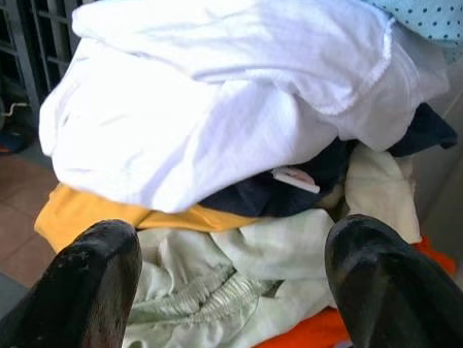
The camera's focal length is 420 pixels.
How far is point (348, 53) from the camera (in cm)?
22.1
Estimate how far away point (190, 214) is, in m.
0.291
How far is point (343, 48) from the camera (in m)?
0.221
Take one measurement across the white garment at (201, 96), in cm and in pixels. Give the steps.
True size ≈ 30.8 cm
Edge pixels: (40, 115), (445, 69)
Size in the image = √((445 - 40)² + (115 - 69)²) = 408 px
